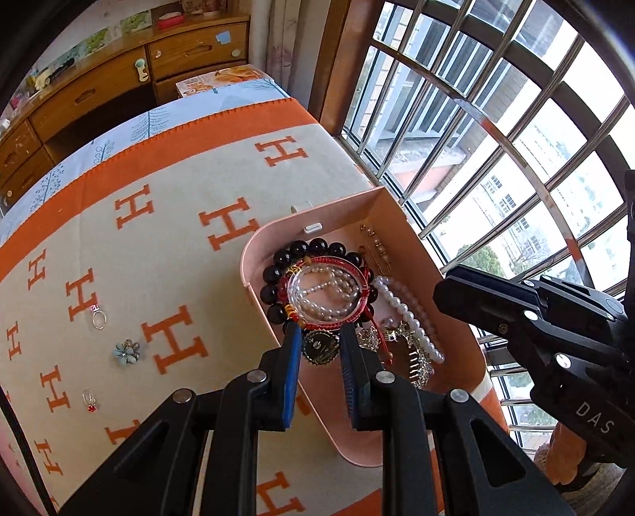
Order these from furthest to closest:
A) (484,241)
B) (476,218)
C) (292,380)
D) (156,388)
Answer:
(476,218), (484,241), (156,388), (292,380)

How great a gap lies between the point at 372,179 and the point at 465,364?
27.02 inches

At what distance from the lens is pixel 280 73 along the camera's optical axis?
682mm

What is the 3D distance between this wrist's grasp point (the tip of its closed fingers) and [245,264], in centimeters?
6.1

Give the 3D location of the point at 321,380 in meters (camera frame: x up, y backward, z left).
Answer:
(-0.083, -0.169, -0.004)

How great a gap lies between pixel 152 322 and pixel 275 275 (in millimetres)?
110

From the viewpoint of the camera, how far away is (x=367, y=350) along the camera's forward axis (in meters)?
0.096

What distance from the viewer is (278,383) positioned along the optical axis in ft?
0.254

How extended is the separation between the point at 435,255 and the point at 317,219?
573 millimetres

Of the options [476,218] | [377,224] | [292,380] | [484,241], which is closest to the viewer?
[292,380]

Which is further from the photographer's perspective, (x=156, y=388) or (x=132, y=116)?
(x=132, y=116)

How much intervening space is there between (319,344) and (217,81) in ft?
2.304

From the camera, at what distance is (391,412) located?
0.063 meters

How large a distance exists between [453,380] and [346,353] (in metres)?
0.140

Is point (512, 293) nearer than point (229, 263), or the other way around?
point (512, 293)

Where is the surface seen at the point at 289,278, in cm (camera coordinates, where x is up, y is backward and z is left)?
(-0.7, -17.9, 1.9)

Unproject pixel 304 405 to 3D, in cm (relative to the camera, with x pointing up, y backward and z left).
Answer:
(-10.1, -16.1, 0.9)

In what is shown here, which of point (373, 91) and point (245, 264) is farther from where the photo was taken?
point (373, 91)

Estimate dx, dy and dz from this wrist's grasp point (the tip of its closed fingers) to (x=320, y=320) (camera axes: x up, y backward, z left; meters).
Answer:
(-0.001, -0.040, -0.004)

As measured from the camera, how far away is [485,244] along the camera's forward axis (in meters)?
0.467

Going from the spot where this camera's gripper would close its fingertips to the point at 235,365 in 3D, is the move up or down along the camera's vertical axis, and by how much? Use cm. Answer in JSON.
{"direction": "down", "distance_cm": 3.6}

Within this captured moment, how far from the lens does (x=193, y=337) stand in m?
0.166

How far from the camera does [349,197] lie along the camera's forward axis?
17.7 cm

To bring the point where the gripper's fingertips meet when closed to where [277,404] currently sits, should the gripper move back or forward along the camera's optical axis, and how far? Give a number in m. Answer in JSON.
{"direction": "back", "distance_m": 0.060}

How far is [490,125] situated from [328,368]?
507 mm

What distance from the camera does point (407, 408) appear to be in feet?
0.204

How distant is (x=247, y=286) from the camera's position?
0.454 feet
